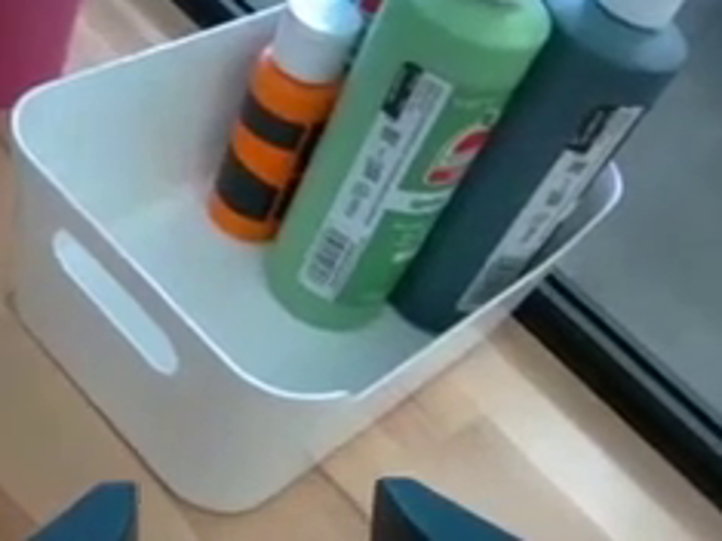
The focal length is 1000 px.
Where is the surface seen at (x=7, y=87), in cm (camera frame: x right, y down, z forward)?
(-14.8, -7.7, 40.8)

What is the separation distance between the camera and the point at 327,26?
1.150ft

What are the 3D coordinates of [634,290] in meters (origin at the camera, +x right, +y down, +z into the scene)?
(0.481, 0.041, 1.926)

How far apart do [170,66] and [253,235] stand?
0.08 metres

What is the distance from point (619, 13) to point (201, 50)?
0.455 feet

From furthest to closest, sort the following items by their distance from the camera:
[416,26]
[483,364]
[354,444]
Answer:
1. [483,364]
2. [354,444]
3. [416,26]

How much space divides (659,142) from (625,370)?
196.7 cm

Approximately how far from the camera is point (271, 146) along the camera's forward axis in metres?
0.38

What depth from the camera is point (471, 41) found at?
1.013 feet

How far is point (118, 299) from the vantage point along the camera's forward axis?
359mm

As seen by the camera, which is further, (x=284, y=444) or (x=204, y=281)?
(x=204, y=281)

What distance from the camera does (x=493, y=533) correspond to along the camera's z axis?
0.09m

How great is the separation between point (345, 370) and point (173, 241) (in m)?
0.09

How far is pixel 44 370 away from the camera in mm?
336

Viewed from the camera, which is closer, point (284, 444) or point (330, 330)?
point (284, 444)

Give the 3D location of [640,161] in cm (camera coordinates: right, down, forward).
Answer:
(56.0, -21.9, 221.9)

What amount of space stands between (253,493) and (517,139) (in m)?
0.14

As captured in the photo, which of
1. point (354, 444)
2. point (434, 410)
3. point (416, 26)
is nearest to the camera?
point (416, 26)

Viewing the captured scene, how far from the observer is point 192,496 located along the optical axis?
0.32 metres

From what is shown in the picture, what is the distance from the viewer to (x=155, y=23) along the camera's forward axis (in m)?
0.50

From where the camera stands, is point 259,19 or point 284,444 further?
point 259,19

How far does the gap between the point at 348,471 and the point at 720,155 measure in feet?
7.03

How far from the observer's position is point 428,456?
0.37 metres
